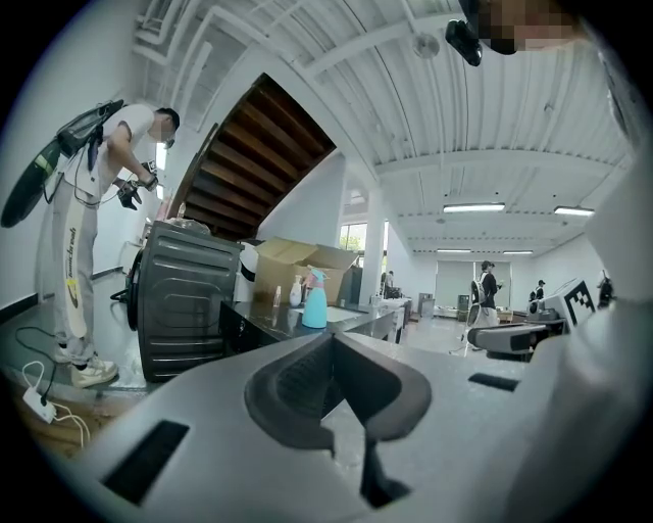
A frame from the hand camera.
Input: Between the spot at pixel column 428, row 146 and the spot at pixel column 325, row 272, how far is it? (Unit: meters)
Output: 2.13
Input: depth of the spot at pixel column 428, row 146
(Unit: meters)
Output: 1.56
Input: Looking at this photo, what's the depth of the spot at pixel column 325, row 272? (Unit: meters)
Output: 1.12
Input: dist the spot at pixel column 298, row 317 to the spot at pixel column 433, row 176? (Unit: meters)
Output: 2.83
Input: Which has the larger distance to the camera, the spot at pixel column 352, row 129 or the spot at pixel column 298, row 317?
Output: spot at pixel column 352, row 129
